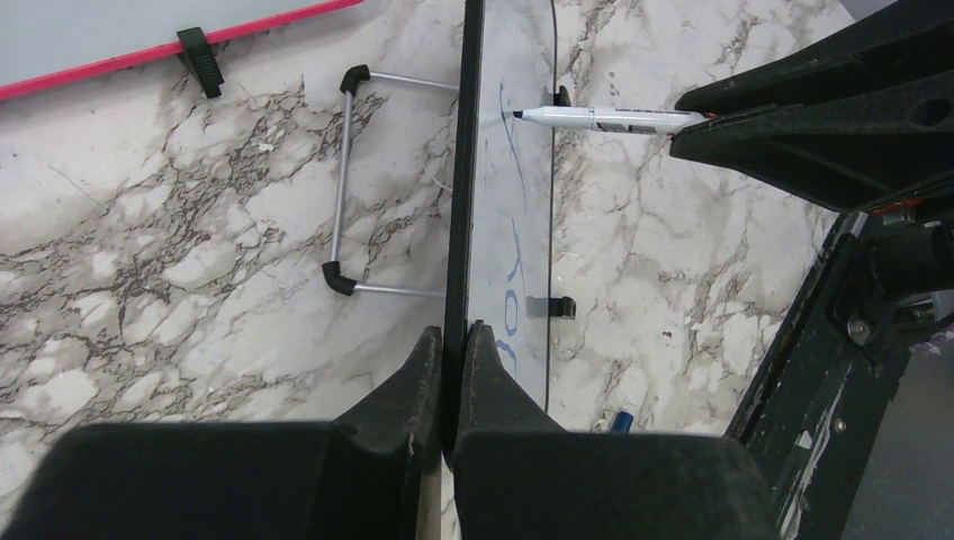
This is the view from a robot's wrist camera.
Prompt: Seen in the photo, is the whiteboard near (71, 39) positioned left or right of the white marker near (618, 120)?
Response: left

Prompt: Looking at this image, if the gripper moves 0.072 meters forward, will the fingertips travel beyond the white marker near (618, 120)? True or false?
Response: False

